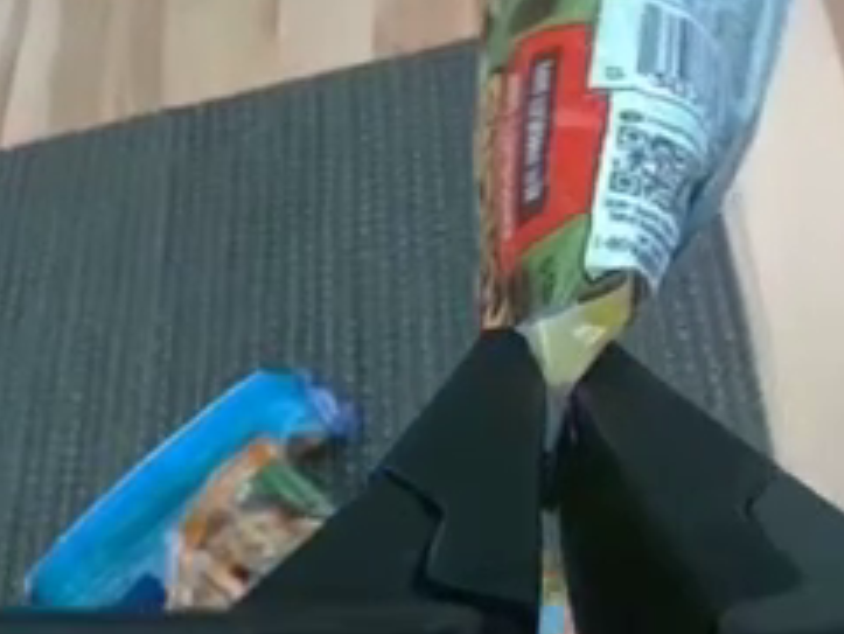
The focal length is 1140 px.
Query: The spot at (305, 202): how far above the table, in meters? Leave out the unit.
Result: 0.000
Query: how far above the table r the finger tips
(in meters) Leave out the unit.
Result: 0.246
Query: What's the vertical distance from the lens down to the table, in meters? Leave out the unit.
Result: 0.347
